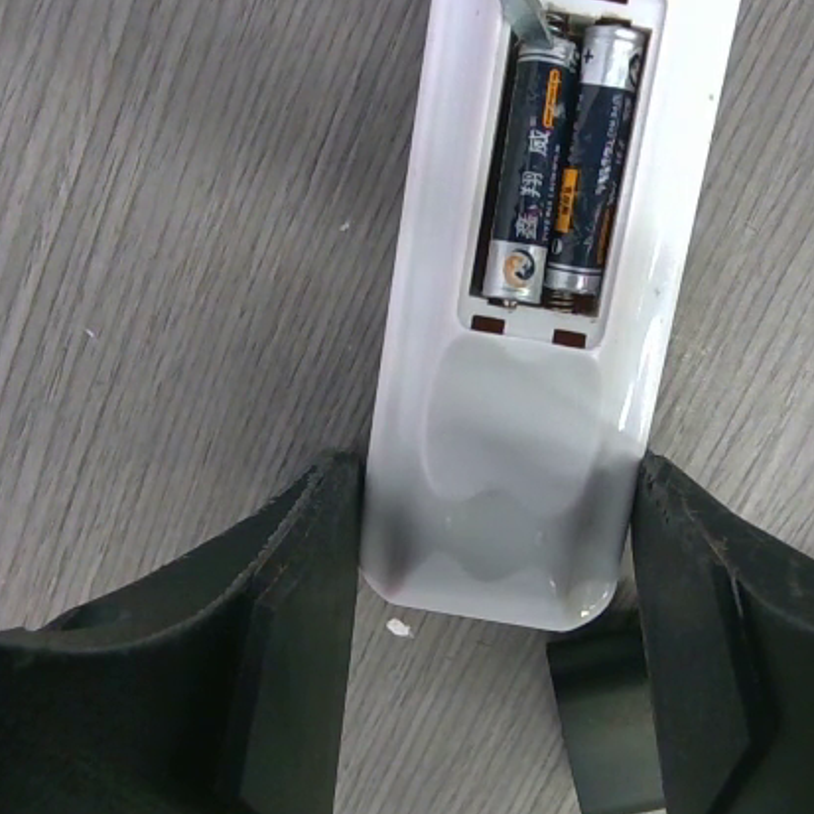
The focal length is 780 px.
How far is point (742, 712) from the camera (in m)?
0.078
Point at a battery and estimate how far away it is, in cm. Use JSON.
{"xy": [542, 93], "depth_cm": 12.0}
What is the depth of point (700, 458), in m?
0.152
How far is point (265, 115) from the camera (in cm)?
13.8
